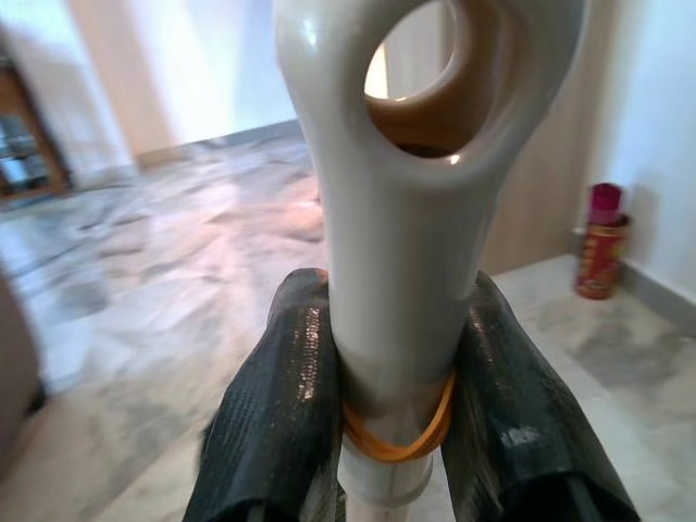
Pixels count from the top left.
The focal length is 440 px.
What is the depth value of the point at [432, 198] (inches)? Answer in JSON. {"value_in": 2.5}
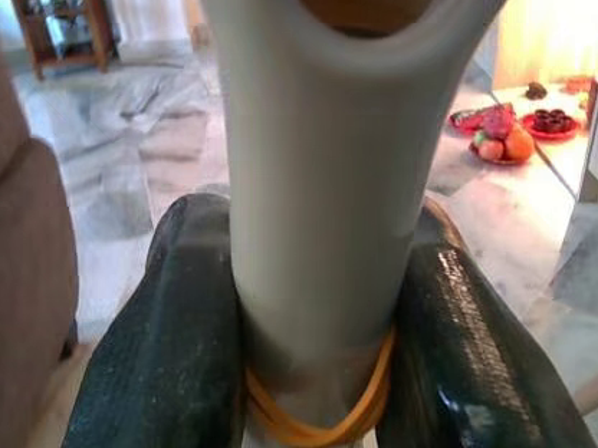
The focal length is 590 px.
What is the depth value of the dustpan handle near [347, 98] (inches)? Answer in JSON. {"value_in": 2.4}
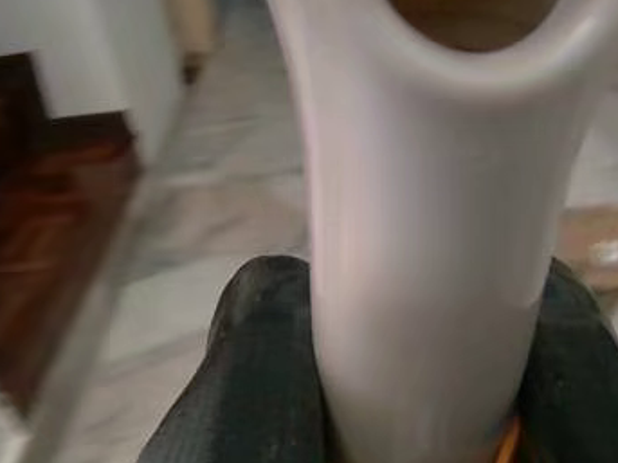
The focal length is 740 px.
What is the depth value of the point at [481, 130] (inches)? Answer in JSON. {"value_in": 2.7}
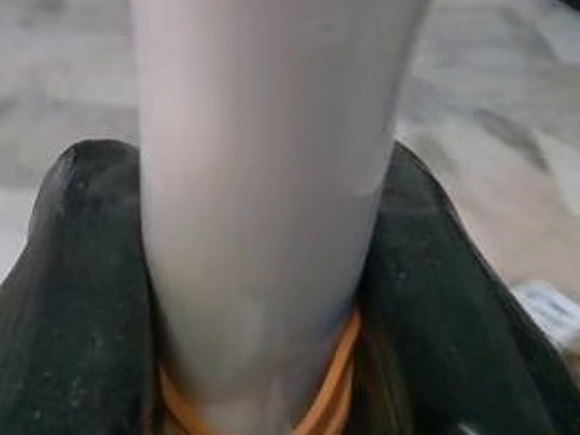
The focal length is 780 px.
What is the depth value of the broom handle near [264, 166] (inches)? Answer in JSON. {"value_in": 2.3}
